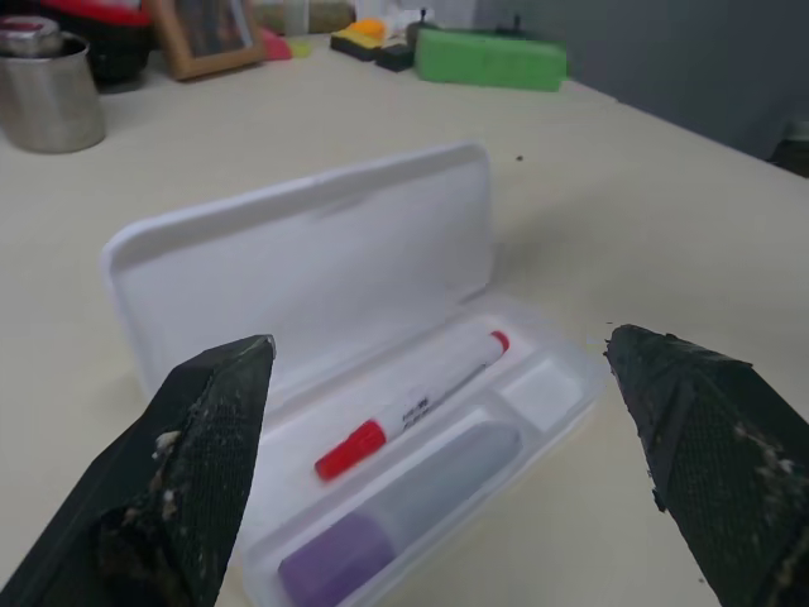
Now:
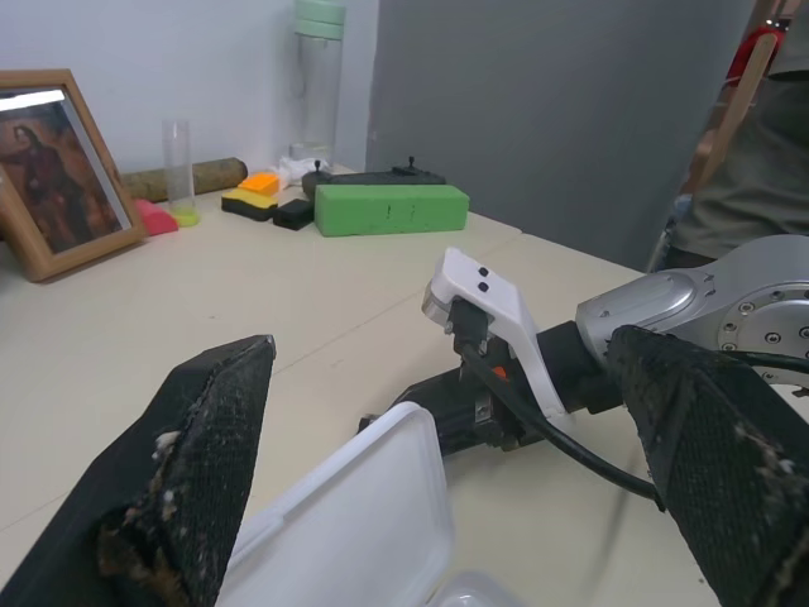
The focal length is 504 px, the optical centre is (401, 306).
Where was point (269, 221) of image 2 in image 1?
[373, 62]
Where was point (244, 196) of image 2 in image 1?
[351, 36]
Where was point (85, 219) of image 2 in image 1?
[216, 32]
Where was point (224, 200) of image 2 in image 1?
[333, 38]
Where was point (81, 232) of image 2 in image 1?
[213, 43]
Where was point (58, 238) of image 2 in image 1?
[196, 45]
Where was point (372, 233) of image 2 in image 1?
[467, 83]
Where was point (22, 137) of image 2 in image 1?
out of view
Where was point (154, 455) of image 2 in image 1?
on the gripper
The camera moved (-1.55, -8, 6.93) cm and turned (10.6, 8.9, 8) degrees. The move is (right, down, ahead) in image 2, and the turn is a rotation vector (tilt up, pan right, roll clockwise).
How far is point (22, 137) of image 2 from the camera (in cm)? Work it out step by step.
Same point in image 1: out of view, so can't triangulate
Depth ≈ 44.6 cm
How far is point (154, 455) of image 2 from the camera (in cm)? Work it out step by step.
Same point in image 1: it moves with the camera, so can't triangulate
Depth ≈ 6.0 cm
